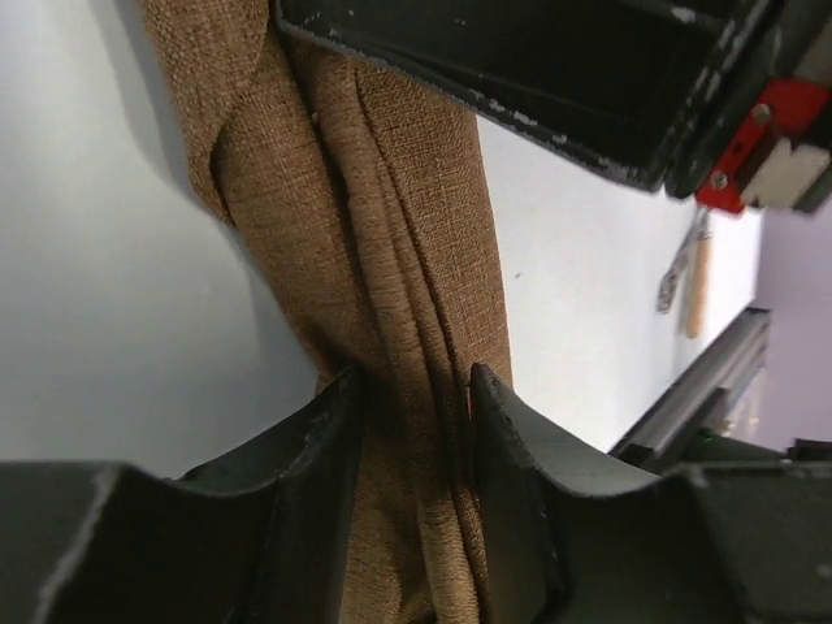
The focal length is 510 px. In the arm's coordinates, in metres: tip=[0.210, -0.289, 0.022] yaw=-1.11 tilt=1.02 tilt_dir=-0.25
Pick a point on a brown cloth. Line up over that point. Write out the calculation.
Brown cloth: at (342, 168)
Going straight down, the gripper lands at: (414, 376)
Offset right in the picture ≈ -0.024 m
Offset up in the picture ≈ 0.057 m
Picture right, in the arm's axes = (cos(yaw), sin(yaw)) = (cos(-1.11), sin(-1.11)) = (0.445, -0.896)
Picture up, in the arm's axes = (-sin(yaw), cos(yaw)) = (0.896, 0.445)
Move = offset right · picture right + offset up · picture up = -0.024 · (0.445, -0.896) + 0.057 · (0.896, 0.445) = (0.040, 0.047) m
Goal = tip + move = (0.210, -0.289) + (0.040, 0.047) = (0.250, -0.242) m
Length of the move = √(0.040² + 0.047²) = 0.062 m
Lined up before moving (within 0.02 m)? 0.062 ≥ 0.02, so no
